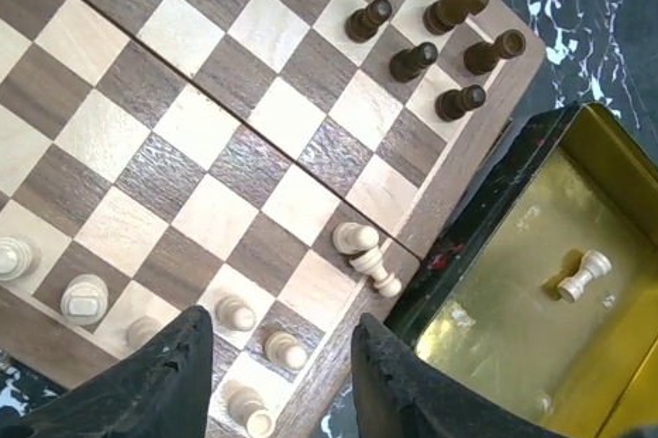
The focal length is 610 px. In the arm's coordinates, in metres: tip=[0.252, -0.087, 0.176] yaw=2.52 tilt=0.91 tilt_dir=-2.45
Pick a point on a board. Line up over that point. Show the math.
Board: pixel (169, 176)
Going straight down, the gripper lands at: (190, 287)
Offset right in the picture ≈ -0.010 m
Offset up in the picture ≈ 0.050 m
Picture right, in the arm's axes = (cos(yaw), sin(yaw)) = (cos(2.52), sin(2.52)) = (-0.813, 0.582)
Picture up, in the arm's axes = (-sin(yaw), cos(yaw)) = (-0.582, -0.813)
Move = offset right × picture right + offset up × picture up = -0.010 × (-0.813, 0.582) + 0.050 × (-0.582, -0.813) = (-0.021, -0.046) m
Target = tip + move = (0.252, -0.087) + (-0.021, -0.046) = (0.231, -0.133) m
Distance to move = √((-0.021)² + (-0.046)²) = 0.051 m
Already lined up (within 0.02 m)? 0.051 ≥ 0.02, so no
